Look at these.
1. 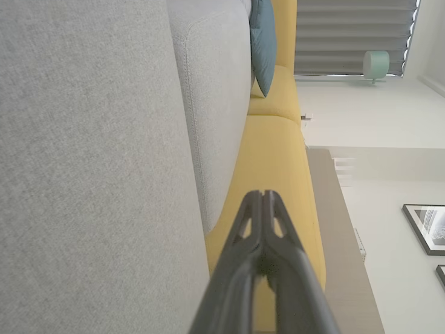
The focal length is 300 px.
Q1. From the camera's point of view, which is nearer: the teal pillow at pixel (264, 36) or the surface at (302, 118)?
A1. the teal pillow at pixel (264, 36)

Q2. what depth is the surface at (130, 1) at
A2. 0.26 metres

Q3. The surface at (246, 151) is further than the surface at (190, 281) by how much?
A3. 0.90 metres

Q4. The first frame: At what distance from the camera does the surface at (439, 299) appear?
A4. 1.24 metres

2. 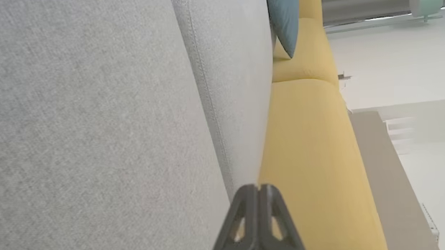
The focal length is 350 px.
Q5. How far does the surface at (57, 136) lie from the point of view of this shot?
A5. 0.19 metres

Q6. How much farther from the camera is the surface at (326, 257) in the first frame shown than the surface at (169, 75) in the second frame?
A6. 0.84 metres

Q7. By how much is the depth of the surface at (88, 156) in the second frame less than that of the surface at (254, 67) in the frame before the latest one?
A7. 1.50 metres

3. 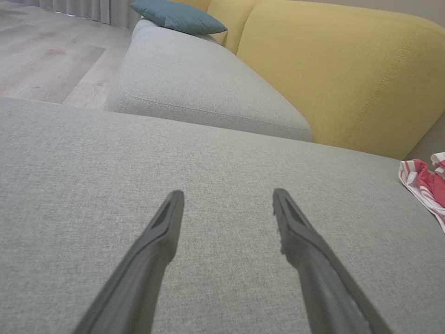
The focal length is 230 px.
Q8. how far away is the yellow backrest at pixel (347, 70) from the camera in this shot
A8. 0.63 metres

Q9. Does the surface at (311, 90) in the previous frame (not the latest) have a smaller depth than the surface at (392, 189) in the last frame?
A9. no

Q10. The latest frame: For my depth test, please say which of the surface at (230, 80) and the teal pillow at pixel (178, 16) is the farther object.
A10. the teal pillow at pixel (178, 16)

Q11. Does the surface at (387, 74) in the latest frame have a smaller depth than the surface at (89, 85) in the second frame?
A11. no

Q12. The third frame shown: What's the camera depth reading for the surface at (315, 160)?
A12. 0.36 metres

